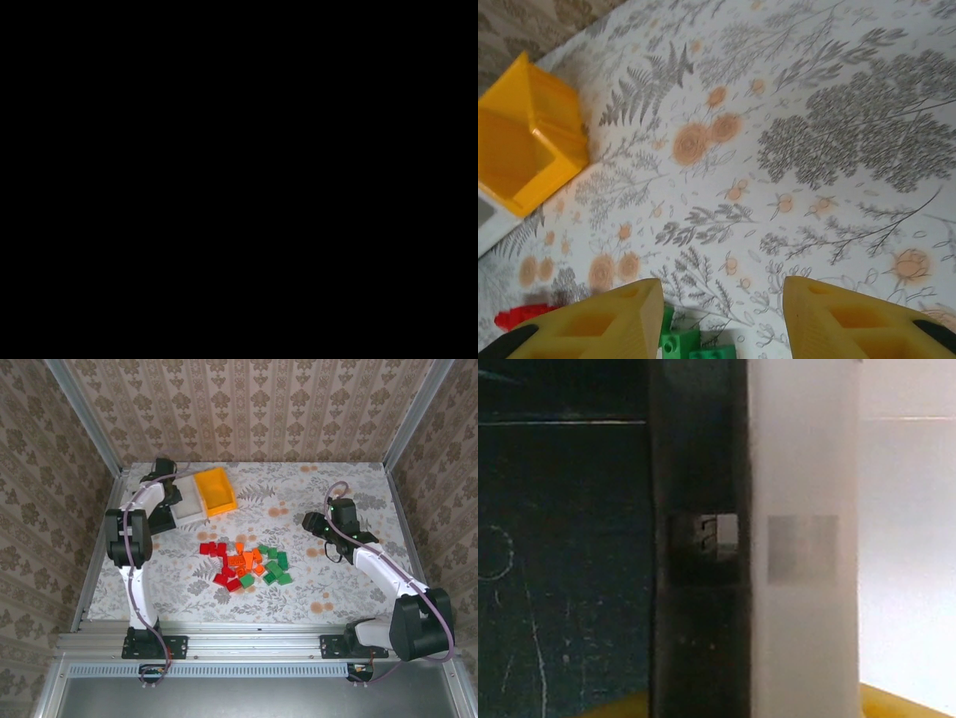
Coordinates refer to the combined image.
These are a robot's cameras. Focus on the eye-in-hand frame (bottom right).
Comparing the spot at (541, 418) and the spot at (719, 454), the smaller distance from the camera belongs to the spot at (719, 454).
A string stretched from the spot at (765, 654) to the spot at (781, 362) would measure 3.1cm.
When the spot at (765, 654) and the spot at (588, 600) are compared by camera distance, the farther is the spot at (588, 600).
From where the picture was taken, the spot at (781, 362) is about 6.4cm away.
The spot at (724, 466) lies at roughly 6.4cm from the camera.
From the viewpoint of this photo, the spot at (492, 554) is 13.7cm away.
